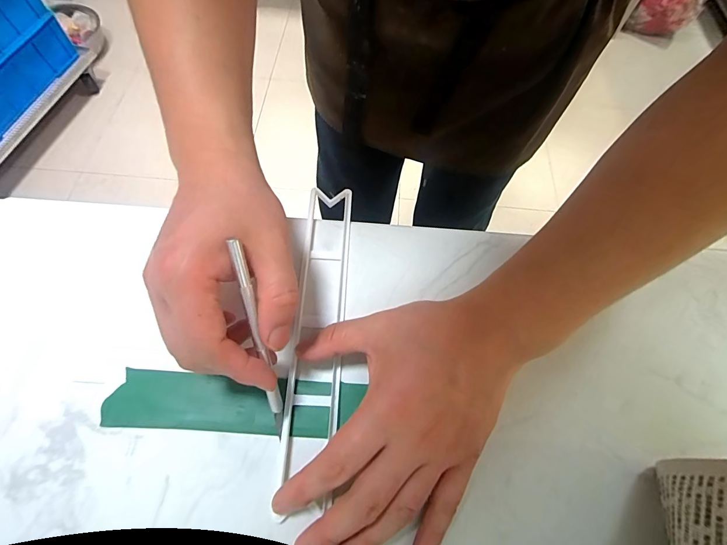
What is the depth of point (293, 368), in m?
0.261
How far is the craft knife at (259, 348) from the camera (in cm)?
21.2
